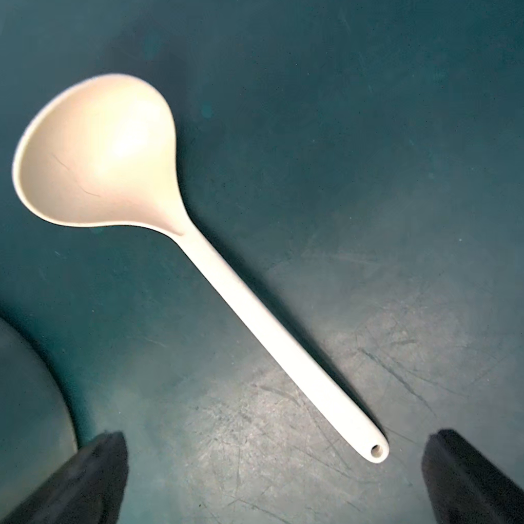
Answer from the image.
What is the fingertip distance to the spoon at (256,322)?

I estimate 0.124 m.

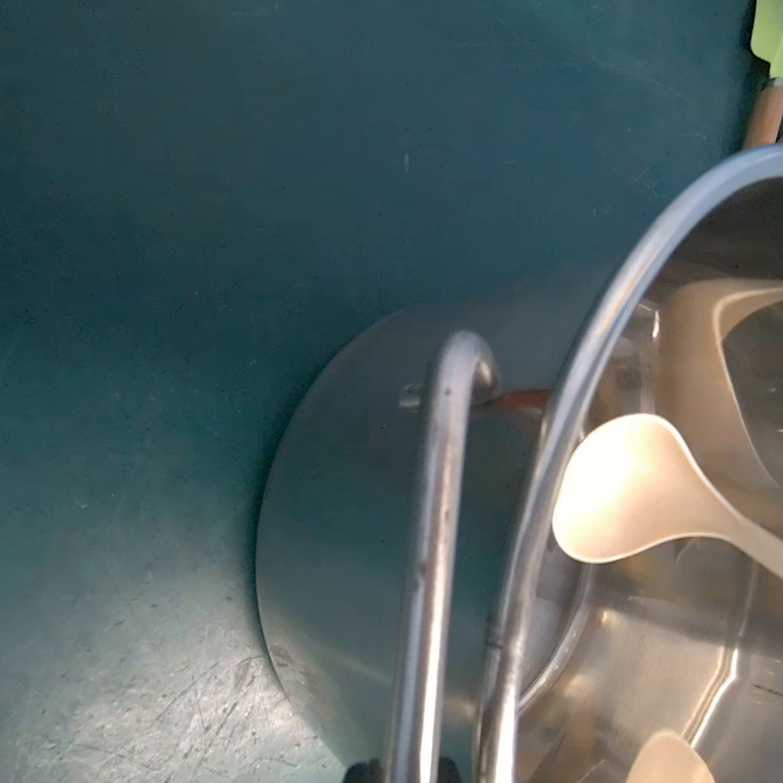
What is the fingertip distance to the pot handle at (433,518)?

I estimate 0.042 m.

